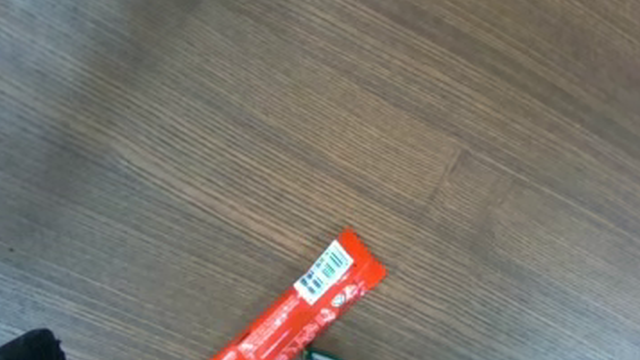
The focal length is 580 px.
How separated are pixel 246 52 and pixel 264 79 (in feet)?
0.06

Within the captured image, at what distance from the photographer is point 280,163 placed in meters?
0.31

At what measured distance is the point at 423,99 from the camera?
0.32 metres

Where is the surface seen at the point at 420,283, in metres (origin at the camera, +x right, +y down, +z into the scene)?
(0.057, 0.059, 0.329)

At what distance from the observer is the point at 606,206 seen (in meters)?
0.34

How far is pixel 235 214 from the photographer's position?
31.1 cm

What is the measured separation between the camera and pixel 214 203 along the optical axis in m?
0.31

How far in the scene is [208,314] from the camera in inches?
12.27

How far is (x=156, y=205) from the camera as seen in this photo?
1.000 feet

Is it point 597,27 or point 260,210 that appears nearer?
point 260,210

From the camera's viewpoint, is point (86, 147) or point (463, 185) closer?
point (86, 147)

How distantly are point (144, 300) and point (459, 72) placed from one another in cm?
21.0

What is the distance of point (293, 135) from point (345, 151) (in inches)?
1.17

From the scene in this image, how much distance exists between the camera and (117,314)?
305 millimetres

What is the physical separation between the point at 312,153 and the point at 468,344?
14.3cm

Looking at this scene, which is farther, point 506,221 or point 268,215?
point 506,221

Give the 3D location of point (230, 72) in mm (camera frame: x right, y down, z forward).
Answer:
(-47, -57, 307)

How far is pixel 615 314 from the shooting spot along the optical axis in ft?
1.14

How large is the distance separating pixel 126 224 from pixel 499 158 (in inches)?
8.15

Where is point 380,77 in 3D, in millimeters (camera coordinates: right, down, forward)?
(34, -57, 319)

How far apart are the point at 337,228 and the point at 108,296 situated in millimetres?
122
